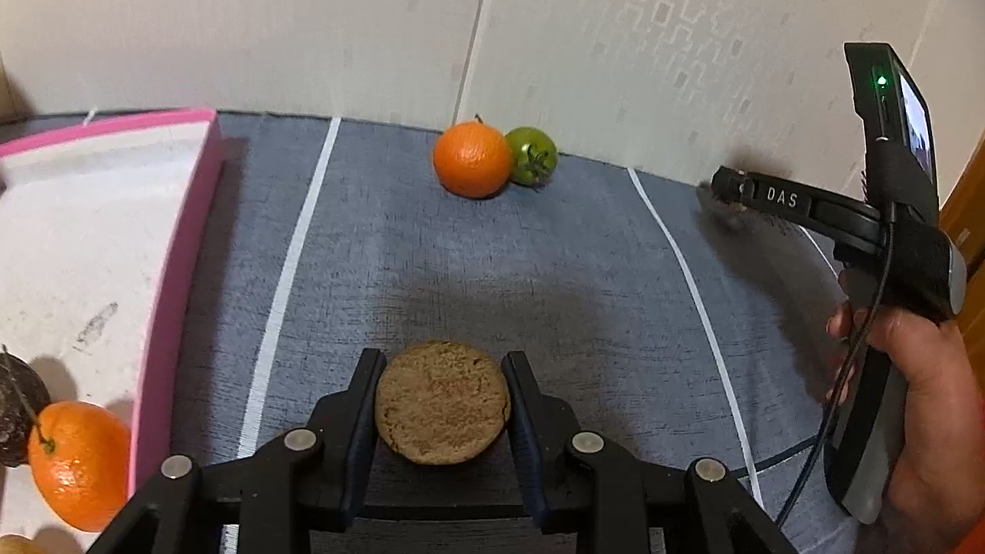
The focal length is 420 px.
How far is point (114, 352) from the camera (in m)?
0.12
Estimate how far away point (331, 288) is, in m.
0.16
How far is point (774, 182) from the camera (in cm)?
13.1
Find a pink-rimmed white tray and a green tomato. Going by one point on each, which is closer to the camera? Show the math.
Pink-rimmed white tray: pixel (100, 279), depth ≈ 13.5 cm
Green tomato: pixel (533, 150), depth ≈ 20.8 cm
Comparison: 13.5 < 20.8
Closer: pink-rimmed white tray
